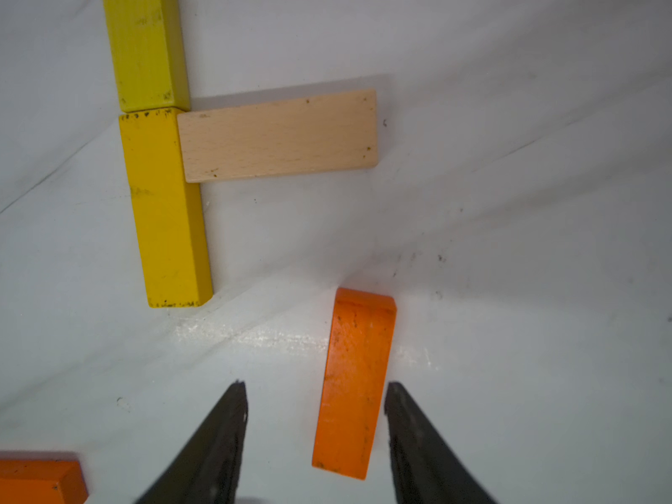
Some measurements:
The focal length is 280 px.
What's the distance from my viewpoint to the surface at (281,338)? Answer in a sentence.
Its depth is about 15.1 cm.
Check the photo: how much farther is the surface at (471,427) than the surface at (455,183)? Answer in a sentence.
The surface at (471,427) is farther by 2.3 cm.
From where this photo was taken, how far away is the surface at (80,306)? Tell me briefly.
15.6 cm.
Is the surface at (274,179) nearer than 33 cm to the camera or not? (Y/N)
Y
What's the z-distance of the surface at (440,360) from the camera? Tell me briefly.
14.8 cm.
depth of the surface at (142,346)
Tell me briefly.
Depth: 15.8 cm.
